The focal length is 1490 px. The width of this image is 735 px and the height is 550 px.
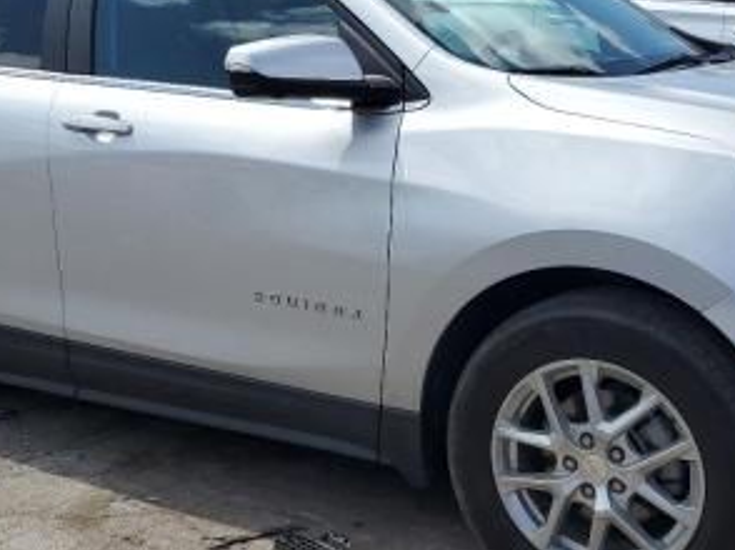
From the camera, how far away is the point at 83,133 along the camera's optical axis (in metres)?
4.40

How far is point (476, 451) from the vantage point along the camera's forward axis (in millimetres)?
3701

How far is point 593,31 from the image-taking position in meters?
4.36

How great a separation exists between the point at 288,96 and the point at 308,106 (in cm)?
14

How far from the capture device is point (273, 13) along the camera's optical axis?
4185 millimetres

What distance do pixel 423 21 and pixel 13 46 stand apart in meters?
1.45

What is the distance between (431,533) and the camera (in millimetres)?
4228

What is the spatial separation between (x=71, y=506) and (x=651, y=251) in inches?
78.2

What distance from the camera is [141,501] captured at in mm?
4467

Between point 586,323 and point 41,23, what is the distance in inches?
83.5

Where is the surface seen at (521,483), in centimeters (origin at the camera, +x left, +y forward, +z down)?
(-38, 365, 51)

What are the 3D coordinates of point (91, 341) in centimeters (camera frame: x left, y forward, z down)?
(83, 454, 20)

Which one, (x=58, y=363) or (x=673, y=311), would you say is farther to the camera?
(x=58, y=363)

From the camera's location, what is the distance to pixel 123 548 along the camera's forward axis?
412 centimetres

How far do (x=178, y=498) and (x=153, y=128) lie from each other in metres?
1.11

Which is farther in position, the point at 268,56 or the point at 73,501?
the point at 73,501

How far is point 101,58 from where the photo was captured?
449 centimetres

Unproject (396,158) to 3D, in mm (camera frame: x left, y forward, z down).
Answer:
(-74, 3814, -297)

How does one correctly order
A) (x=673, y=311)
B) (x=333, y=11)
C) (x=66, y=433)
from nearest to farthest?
1. (x=673, y=311)
2. (x=333, y=11)
3. (x=66, y=433)

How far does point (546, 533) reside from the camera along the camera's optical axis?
363 cm

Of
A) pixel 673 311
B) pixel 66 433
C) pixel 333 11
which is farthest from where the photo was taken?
pixel 66 433

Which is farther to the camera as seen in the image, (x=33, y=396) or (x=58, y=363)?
(x=33, y=396)

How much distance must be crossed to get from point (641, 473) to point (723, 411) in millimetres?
276
